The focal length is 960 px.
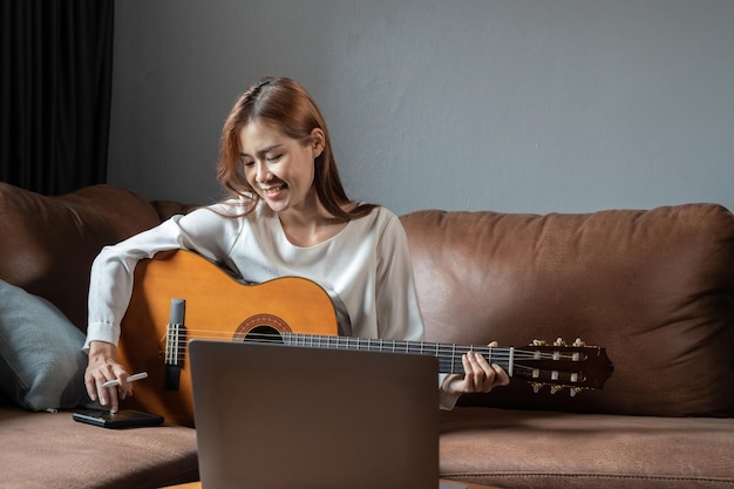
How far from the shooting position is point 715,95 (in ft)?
8.48

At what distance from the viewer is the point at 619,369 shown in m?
2.21

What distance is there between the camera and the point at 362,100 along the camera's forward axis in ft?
9.49

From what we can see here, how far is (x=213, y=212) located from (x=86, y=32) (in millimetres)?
1150

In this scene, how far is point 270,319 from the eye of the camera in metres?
1.93

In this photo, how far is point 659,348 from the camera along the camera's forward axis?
7.23 feet

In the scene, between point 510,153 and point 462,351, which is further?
point 510,153

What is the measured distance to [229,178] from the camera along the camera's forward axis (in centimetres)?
210

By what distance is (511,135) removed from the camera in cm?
275

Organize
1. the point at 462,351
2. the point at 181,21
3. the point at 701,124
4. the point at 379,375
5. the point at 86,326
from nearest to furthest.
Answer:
the point at 379,375 → the point at 462,351 → the point at 86,326 → the point at 701,124 → the point at 181,21

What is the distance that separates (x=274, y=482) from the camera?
1.16 m

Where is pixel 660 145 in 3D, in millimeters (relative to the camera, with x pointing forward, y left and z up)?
(2625, -804, 270)

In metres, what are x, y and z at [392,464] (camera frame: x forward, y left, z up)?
(1.13, -0.03, -0.26)

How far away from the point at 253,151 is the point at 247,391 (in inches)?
36.5

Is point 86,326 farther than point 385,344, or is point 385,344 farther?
point 86,326

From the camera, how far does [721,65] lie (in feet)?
8.48

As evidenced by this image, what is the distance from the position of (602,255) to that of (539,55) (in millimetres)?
722

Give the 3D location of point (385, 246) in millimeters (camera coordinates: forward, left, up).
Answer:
(2100, -40, -5)

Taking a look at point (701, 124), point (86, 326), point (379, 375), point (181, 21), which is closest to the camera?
point (379, 375)

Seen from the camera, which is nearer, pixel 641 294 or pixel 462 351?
pixel 462 351

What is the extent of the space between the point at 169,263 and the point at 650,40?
4.81 feet

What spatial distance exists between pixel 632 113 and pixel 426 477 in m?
1.77
